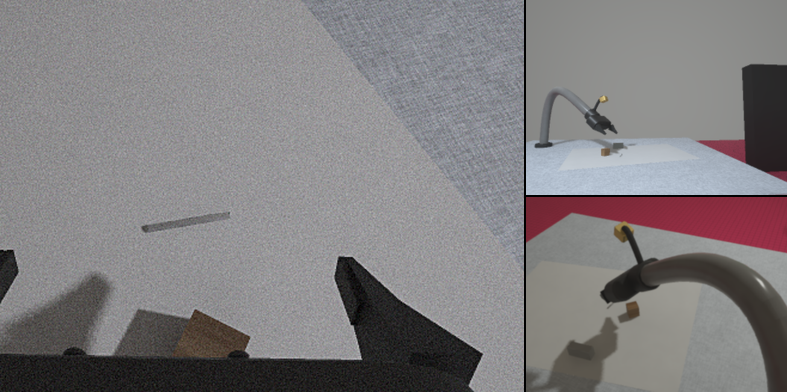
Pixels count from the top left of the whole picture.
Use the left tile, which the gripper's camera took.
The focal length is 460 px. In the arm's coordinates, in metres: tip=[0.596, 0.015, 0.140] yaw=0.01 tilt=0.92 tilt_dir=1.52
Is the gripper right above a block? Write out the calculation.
Block: pixel (210, 338)
Going straight down, the gripper lands at: (174, 311)
Error right in the image ≈ 0.018 m
Error up in the image ≈ -0.017 m
Image right, in the arm's axes = (cos(yaw), sin(yaw)) = (cos(0.01), sin(0.01)) = (1.000, 0.010)
Image up, in the arm's axes = (-sin(yaw), cos(yaw)) = (-0.010, 1.000)
Move = error right * image right + error up * image up = 0.018 * (1.000, 0.010) + (-0.017) * (-0.010, 1.000) = (0.018, -0.017) m
New position = tip + move = (0.596, 0.015) + (0.018, -0.017) = (0.614, -0.002) m
Distance to move = sqrt(0.018^2 + (-0.017)^2) = 0.025 m
Lined up (within 0.02 m)? 0.025 >= 0.02, so no
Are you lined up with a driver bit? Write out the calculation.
Driver bit: pixel (188, 221)
Going straight down, the gripper lands at: (174, 311)
Error right in the image ≈ 0.006 m
Error up in the image ≈ 0.050 m
Image right, in the arm's axes = (cos(yaw), sin(yaw)) = (cos(0.01), sin(0.01)) = (1.000, 0.010)
Image up, in the arm's axes = (-sin(yaw), cos(yaw)) = (-0.010, 1.000)
Move = error right * image right + error up * image up = 0.006 * (1.000, 0.010) + 0.050 * (-0.010, 1.000) = (0.005, 0.050) m
New position = tip + move = (0.596, 0.015) + (0.005, 0.050) = (0.601, 0.065) m
Distance to move = sqrt(0.005^2 + 0.050^2) = 0.050 m
Lined up (within 0.02 m)? 0.050 >= 0.02, so no
